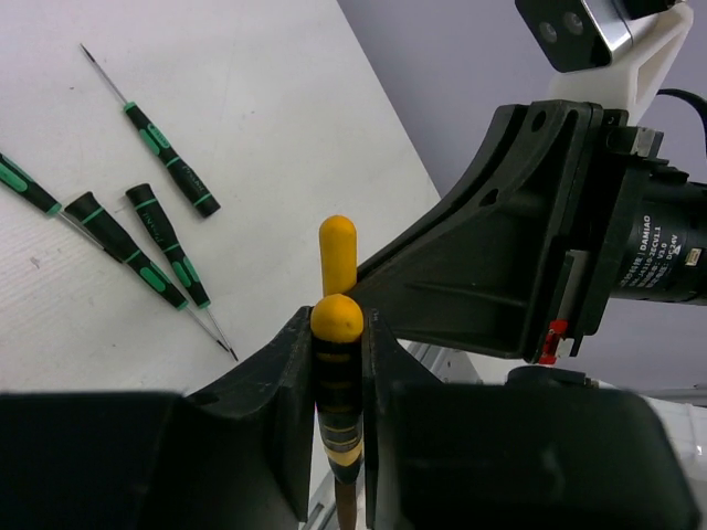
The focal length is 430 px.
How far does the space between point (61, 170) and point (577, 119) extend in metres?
0.294

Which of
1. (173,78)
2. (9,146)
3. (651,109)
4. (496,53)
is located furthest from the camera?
(496,53)

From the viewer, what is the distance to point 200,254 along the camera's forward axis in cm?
33.2

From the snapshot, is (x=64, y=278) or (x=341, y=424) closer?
(x=341, y=424)

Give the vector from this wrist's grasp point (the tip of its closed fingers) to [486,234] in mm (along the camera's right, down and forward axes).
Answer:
(56, -30, 16)

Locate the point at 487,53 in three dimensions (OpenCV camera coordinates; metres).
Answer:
(0.164, -0.272, 0.535)

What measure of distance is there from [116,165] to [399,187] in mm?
338

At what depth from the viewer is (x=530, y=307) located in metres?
0.167

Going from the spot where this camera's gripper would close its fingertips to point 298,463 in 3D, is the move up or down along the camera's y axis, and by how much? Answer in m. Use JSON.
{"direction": "down", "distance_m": 0.025}

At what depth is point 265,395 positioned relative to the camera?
0.076 m

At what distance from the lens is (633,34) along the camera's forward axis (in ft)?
0.503

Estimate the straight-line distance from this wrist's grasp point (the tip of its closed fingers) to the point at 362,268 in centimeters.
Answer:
3.8

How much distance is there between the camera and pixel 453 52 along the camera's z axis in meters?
0.554

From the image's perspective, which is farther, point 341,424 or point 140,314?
point 140,314

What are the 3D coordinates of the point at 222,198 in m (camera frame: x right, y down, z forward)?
(-0.111, -0.060, 0.357)

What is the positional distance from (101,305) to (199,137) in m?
0.158

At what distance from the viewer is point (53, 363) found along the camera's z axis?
0.818ft

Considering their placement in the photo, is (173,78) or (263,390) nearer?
(263,390)

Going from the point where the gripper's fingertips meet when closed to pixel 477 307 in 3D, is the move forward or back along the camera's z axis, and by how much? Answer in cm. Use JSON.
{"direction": "forward", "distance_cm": 2.7}

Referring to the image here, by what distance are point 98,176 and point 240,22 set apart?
8.78 inches

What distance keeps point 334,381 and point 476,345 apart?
0.079 metres

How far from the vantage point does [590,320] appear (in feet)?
0.535

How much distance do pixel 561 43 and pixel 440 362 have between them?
1.273 feet

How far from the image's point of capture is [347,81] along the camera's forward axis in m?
0.518

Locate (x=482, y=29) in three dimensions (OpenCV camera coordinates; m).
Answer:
(0.154, -0.296, 0.524)

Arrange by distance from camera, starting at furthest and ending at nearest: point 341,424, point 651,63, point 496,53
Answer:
point 496,53, point 651,63, point 341,424

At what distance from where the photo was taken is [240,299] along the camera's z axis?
34.9 centimetres
